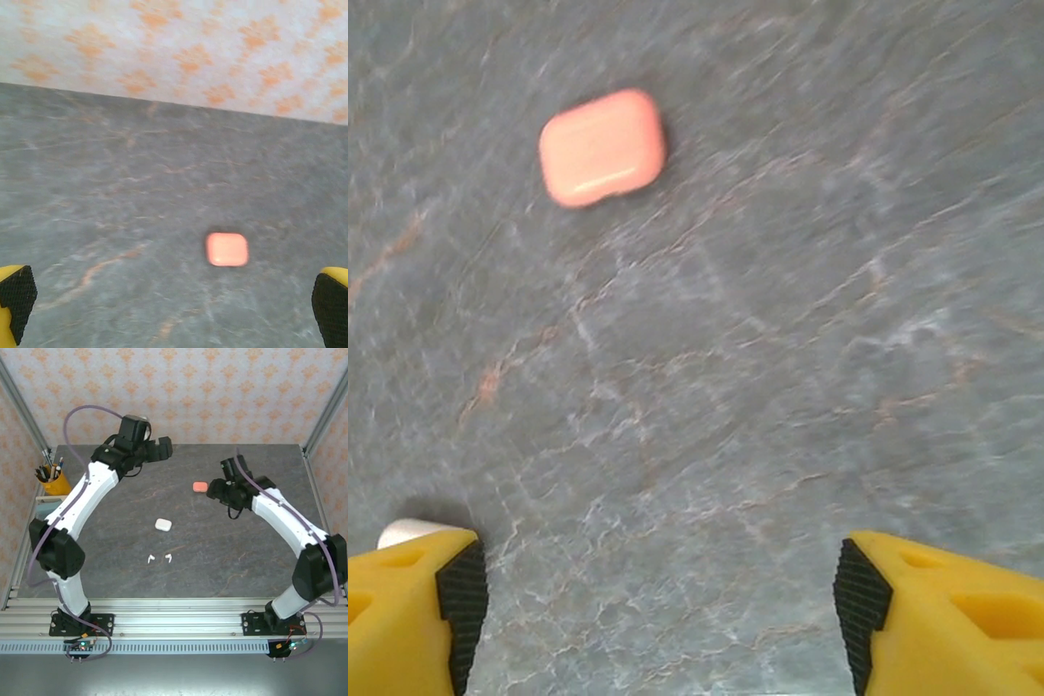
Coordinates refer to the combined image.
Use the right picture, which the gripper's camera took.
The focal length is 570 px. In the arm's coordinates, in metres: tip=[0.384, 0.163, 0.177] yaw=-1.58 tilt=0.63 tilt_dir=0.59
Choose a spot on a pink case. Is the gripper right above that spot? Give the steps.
Pink case: at (604, 148)
Where the gripper would land: (801, 447)
Gap right in the image: about -0.082 m
Gap up in the image: about 0.133 m
Image right, in the arm's axes = (cos(yaw), sin(yaw)) = (cos(-1.58), sin(-1.58)) = (-0.009, -1.000)
Image up, in the arm's axes = (-sin(yaw), cos(yaw)) = (1.000, -0.009)
Move = gap right * image right + gap up * image up = -0.082 * (-0.009, -1.000) + 0.133 * (1.000, -0.009) = (0.134, 0.081) m
Goal = tip + move = (0.384, 0.163) + (0.134, 0.081) = (0.518, 0.244) m
Length of the move = sqrt(0.134^2 + 0.081^2) = 0.157 m
Lined up (within 0.02 m)? 0.157 >= 0.02, so no
